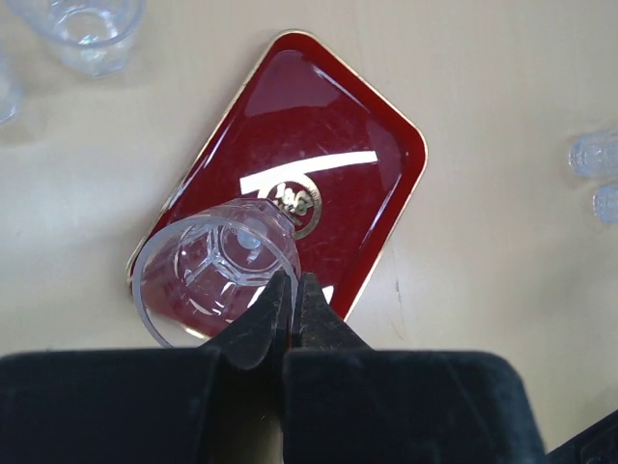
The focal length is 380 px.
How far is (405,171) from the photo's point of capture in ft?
1.114

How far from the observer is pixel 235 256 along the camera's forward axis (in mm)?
184

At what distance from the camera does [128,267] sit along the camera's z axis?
0.849 feet

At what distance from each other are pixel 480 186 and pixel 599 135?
8.18 inches

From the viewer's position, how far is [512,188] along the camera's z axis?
406mm

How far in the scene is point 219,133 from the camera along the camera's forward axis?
10.76 inches

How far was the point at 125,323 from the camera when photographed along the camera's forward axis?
0.261 m

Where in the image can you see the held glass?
(193, 280)

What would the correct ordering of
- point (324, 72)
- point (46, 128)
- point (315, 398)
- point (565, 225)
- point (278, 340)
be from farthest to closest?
point (565, 225) → point (324, 72) → point (46, 128) → point (278, 340) → point (315, 398)

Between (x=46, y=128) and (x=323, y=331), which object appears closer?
(x=323, y=331)

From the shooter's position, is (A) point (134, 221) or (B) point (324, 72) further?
(B) point (324, 72)

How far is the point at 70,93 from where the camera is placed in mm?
242

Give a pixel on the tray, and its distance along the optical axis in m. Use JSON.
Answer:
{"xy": [377, 135], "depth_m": 0.329}

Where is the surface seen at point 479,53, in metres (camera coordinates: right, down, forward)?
(0.170, -0.185, 0.378)

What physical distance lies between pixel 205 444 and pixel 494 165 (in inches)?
16.60

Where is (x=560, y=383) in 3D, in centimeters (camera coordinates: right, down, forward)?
(30.3, 17.7, 45.5)

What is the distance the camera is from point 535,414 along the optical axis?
0.440m

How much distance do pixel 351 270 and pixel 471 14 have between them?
28.2 cm

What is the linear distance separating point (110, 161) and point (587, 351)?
22.38 inches
